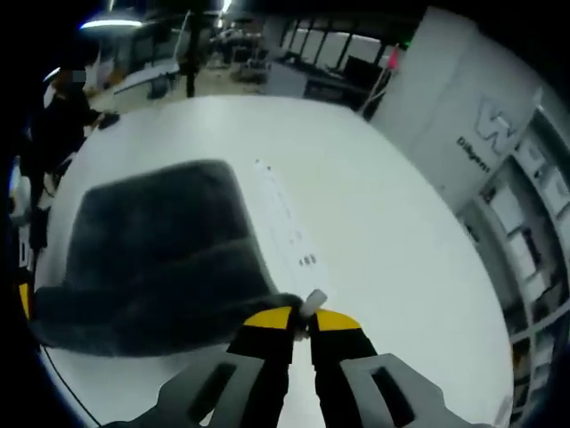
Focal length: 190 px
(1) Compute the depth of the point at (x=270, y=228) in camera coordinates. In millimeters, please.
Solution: 275 mm
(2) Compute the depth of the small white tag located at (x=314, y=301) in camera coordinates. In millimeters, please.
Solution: 99 mm
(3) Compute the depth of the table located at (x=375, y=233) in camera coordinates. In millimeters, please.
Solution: 327 mm
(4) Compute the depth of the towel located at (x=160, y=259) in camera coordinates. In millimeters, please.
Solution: 183 mm
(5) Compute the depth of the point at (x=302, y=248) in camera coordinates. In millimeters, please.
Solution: 269 mm
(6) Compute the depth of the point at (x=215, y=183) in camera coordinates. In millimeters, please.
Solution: 271 mm
